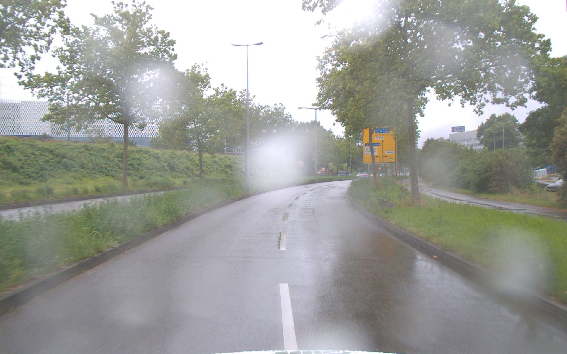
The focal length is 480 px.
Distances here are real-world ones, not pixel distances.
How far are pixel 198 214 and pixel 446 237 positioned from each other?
9.19 meters

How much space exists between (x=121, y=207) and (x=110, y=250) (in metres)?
2.56

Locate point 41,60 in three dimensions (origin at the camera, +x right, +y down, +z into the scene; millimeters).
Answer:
(-9449, -4160, 18265)

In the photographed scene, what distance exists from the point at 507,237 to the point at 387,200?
10.9 metres

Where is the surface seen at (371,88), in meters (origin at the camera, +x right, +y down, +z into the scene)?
(3.92, -3.87, 22.43)

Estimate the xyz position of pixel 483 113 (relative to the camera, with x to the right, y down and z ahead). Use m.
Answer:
(8.58, -2.54, 20.93)

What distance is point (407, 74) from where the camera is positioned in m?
18.3

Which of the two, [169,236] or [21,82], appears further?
[21,82]

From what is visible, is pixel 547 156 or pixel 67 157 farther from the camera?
pixel 67 157

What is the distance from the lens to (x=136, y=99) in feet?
105

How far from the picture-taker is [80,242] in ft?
25.9

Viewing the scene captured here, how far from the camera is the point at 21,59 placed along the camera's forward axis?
703 inches

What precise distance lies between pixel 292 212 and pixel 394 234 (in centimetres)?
669

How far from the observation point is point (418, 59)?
576 inches

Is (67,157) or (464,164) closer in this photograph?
(464,164)

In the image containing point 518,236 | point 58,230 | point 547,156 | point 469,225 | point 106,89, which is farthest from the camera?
point 106,89

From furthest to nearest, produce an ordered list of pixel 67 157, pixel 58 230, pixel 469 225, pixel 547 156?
pixel 67 157
pixel 547 156
pixel 469 225
pixel 58 230

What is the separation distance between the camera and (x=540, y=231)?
9.51 metres

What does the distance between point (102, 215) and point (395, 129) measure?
1347 inches

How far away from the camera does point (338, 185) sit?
42.2 metres

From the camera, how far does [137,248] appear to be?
9.46m

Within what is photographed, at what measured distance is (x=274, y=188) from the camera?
3876 cm

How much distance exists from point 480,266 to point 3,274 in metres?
6.56
